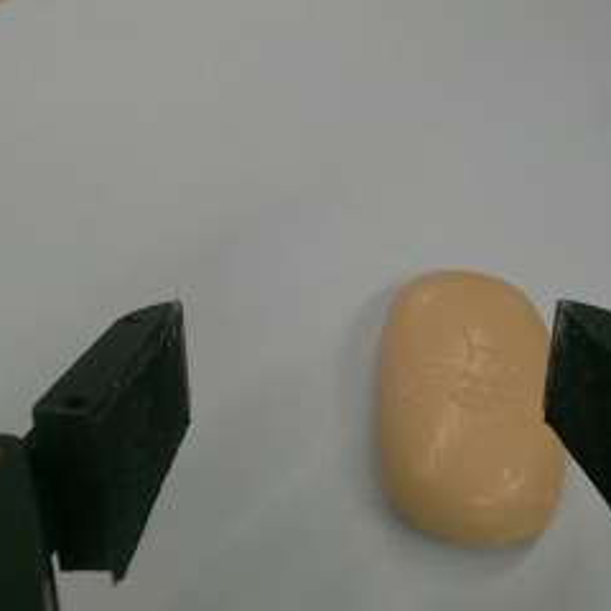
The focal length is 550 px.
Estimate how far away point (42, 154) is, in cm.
25.6
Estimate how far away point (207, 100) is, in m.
0.282
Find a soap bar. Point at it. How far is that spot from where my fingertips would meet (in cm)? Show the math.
Where the fingertips would meet: at (357, 342), depth ≈ 11.4 cm
Soap bar: at (467, 406), depth ≈ 16.4 cm
Forward = object depth − fingertip depth = 16.4 − 11.4 = 5.0 cm
Right of the fingertips ≈ 3.7 cm
Down from the fingertips ≈ 2.2 cm
Straight-line distance = √(forward² + right² + down²) = √(5.0² + 3.7² + 2.2²) = 6.6 cm
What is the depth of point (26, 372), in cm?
19.3
